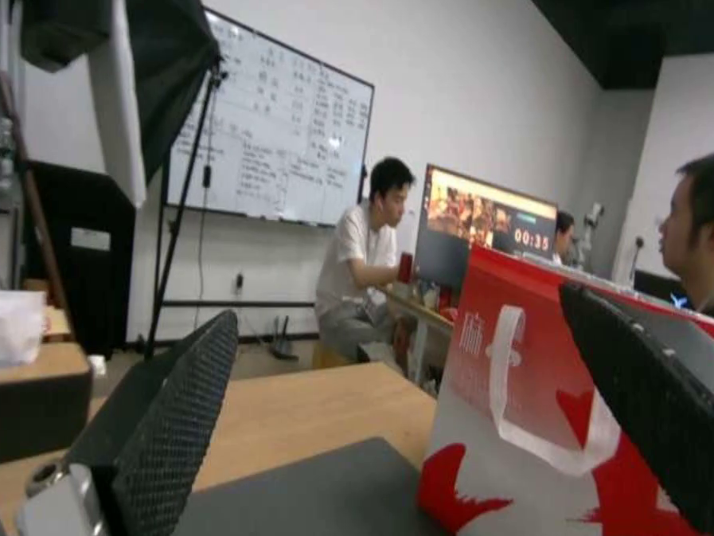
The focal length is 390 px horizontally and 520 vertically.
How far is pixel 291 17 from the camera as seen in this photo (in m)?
2.552

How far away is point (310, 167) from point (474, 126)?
187.1 cm

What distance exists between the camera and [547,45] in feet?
13.958

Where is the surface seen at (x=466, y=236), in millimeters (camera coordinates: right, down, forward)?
(454, -95, 1591)

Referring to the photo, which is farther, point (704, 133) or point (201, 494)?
point (704, 133)

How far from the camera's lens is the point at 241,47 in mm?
2315

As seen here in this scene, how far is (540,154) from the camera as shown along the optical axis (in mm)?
4569

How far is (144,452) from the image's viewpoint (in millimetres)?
72

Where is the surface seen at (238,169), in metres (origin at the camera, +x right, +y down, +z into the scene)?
(-0.745, -0.465, 2.451)

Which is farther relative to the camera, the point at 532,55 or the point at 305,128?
the point at 532,55

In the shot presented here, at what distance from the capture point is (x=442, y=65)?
340.8 centimetres

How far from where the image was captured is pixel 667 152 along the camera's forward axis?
433.0 cm

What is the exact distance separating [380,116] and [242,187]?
1.233 metres

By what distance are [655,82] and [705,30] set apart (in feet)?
2.038

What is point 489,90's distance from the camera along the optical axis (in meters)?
3.823

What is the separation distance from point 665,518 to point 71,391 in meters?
0.639

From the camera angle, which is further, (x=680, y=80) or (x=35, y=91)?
(x=680, y=80)

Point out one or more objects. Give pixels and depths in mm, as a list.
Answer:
- monitor (487, 228): 1594 mm
- written-over whiteboard (276, 139): 2563 mm
